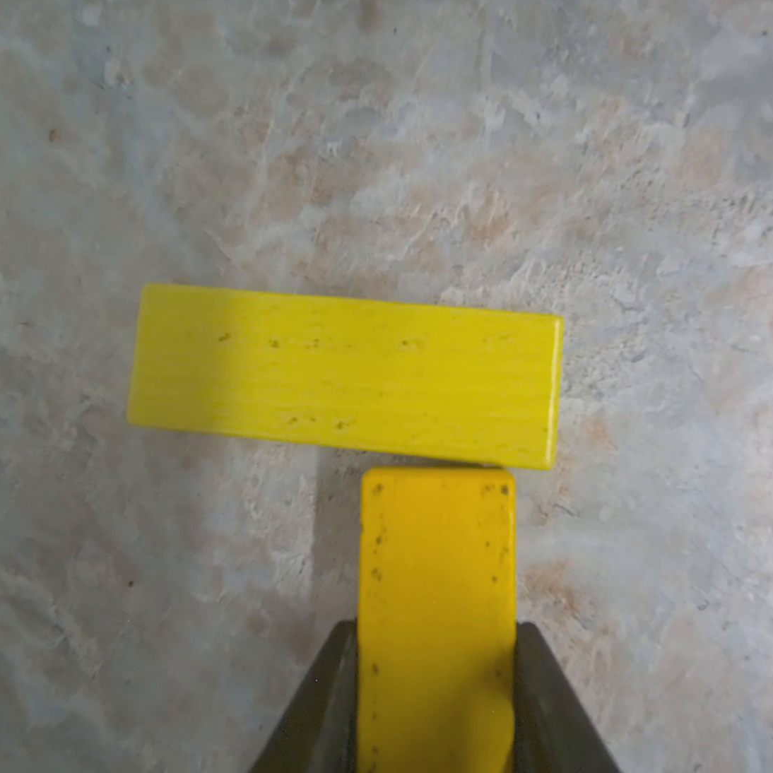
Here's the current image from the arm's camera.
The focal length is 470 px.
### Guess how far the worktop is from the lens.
It's roughly 3.8 inches from the lens.

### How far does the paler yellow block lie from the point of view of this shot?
Close to 3.6 inches.

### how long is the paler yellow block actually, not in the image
3.3 inches, roughly.

